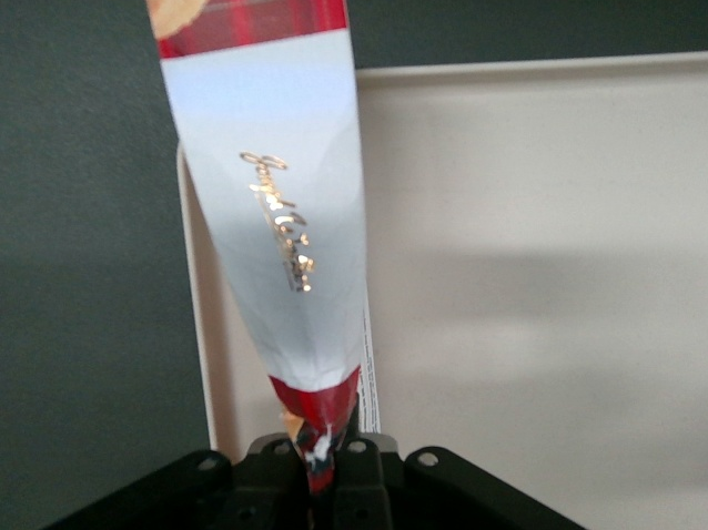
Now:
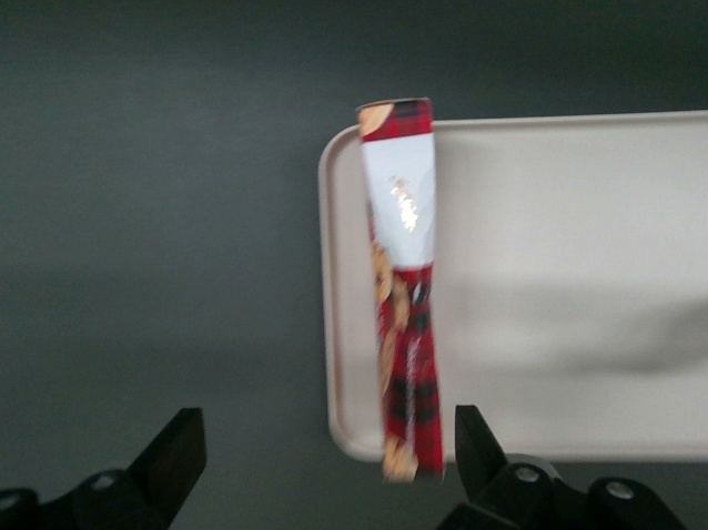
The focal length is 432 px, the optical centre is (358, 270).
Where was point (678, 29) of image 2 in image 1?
out of view
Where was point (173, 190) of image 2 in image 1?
out of view
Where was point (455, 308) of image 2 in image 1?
[439, 405]
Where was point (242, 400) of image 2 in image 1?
out of view
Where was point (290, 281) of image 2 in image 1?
[143, 371]
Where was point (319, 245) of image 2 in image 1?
[191, 307]
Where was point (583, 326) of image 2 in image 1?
[650, 422]
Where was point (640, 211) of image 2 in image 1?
out of view
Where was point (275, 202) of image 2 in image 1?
[104, 231]
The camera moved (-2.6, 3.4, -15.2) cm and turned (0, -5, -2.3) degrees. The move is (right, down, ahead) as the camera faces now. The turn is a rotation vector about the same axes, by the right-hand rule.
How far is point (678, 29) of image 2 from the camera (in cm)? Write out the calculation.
Match in image 1: out of view, so can't triangulate
Estimated depth: about 31.2 cm
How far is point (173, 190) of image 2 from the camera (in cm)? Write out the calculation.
Match in image 1: out of view, so can't triangulate
Estimated depth: about 34.9 cm
